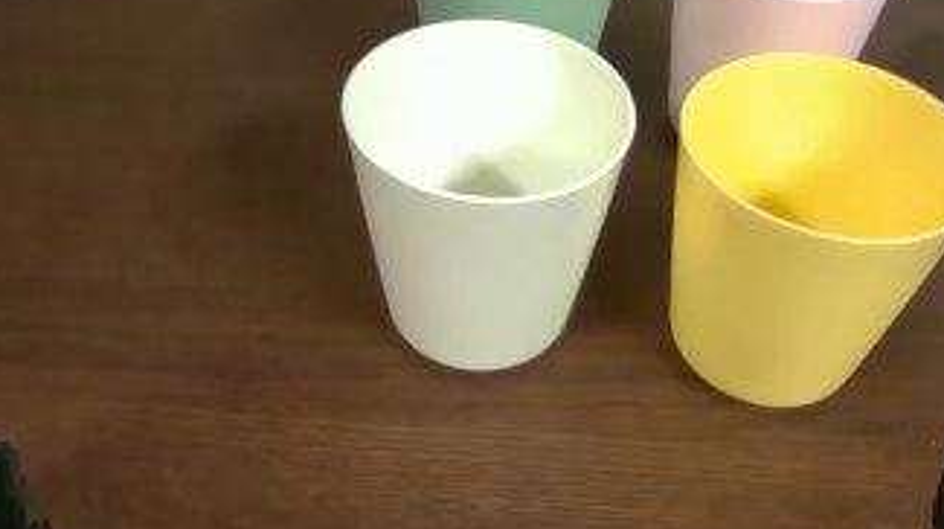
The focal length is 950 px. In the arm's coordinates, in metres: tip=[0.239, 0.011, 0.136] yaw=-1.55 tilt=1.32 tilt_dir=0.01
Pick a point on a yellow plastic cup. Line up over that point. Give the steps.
Yellow plastic cup: pixel (832, 164)
Going straight down, the gripper lands: below the image
Error right in the image: about 0.106 m
Error up in the image: about 0.167 m
Image right, in the arm's axes = (cos(yaw), sin(yaw)) = (cos(-1.55), sin(-1.55)) = (0.021, -1.000)
Image up, in the arm's axes = (-sin(yaw), cos(yaw)) = (1.000, 0.021)
Move = error right * image right + error up * image up = 0.106 * (0.021, -1.000) + 0.167 * (1.000, 0.021) = (0.169, -0.102) m
New position = tip + move = (0.239, 0.011) + (0.169, -0.102) = (0.408, -0.091) m
Distance to move = sqrt(0.169^2 + (-0.102)^2) = 0.197 m
Lined up to begin with (within 0.02 m)? 0.197 >= 0.02, so no
